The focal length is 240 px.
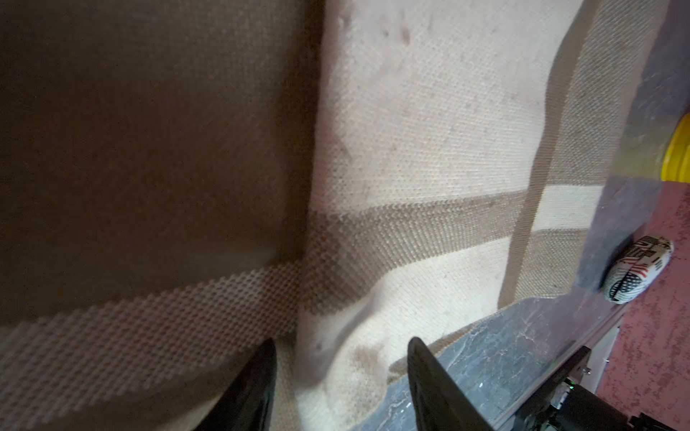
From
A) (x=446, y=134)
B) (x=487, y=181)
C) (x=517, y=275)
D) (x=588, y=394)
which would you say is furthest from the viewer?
(x=588, y=394)

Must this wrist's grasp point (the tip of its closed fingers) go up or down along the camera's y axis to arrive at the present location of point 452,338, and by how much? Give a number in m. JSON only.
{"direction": "down", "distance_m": 0.031}

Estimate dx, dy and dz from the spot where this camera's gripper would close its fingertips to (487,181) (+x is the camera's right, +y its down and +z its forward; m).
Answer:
(0.068, -0.064, 0.018)

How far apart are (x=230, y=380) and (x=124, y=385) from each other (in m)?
0.031

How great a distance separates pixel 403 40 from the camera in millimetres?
70

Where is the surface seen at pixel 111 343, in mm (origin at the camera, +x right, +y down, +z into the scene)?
(-66, 35, 69)

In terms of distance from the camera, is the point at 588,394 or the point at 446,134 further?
the point at 588,394

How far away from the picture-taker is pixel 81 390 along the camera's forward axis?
6.7cm

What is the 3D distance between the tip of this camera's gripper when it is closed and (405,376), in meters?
0.088

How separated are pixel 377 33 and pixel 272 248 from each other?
7.0 cm

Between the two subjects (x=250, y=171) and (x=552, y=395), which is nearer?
(x=250, y=171)

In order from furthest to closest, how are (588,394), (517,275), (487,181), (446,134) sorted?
1. (588,394)
2. (517,275)
3. (487,181)
4. (446,134)

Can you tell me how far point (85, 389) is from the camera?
0.068m

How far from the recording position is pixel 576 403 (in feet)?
1.013

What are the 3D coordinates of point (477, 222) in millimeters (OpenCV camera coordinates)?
(69, 4, 123)

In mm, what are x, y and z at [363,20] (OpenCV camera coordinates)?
(5, -48, 64)

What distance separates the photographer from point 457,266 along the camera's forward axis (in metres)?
0.130

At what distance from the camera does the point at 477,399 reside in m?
0.228

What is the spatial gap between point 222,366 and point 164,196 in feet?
0.198

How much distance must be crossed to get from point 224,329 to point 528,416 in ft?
1.285

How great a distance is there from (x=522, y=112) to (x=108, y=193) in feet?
0.508

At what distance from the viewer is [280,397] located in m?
0.103

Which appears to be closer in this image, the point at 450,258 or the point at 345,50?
the point at 345,50

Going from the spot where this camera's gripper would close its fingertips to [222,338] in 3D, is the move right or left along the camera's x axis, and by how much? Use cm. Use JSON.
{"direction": "left", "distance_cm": 4.2}

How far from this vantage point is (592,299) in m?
0.346

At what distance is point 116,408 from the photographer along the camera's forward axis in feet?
0.240

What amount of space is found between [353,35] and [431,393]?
0.320 feet
